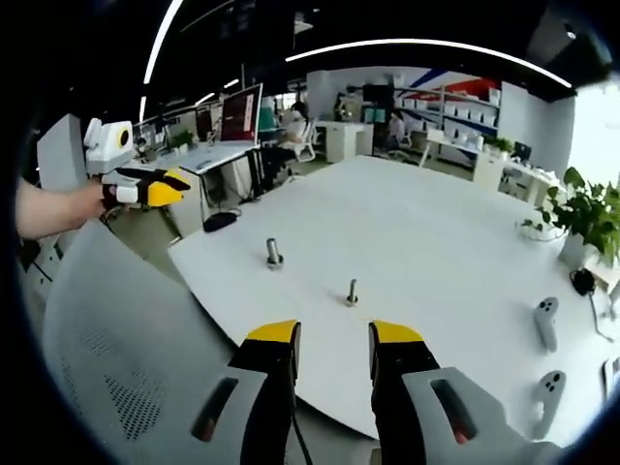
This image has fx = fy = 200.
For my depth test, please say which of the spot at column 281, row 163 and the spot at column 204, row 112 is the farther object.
The spot at column 204, row 112.
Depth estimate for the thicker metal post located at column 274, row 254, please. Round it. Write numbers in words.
Forty centimetres.
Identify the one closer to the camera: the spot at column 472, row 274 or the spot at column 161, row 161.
The spot at column 472, row 274.
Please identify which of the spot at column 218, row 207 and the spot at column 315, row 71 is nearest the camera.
The spot at column 218, row 207.
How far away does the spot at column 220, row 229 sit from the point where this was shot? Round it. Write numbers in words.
Fifty-five centimetres.
